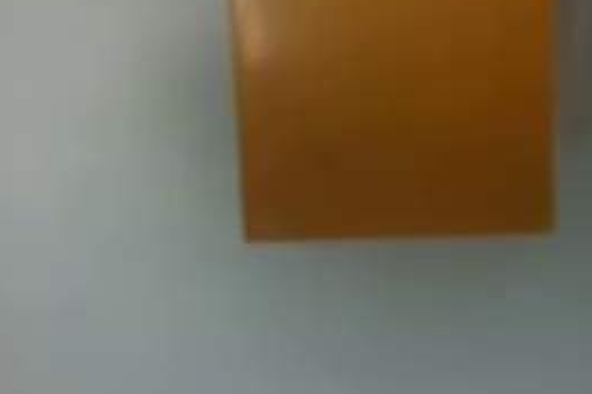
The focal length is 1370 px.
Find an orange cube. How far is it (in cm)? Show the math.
Location: (395, 76)
Endpoints: (234, 84), (557, 69)
Size in the image = sqrt((557 - 234)^2 + (84 - 69)^2) = 323 px
Actual size: about 4.0 cm
Distance = focal length * actual size / size in the image = 1370 * 4.0 / 323 = 17.0 cm
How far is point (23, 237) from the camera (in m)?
0.216
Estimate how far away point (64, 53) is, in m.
0.210
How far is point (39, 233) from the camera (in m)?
0.216
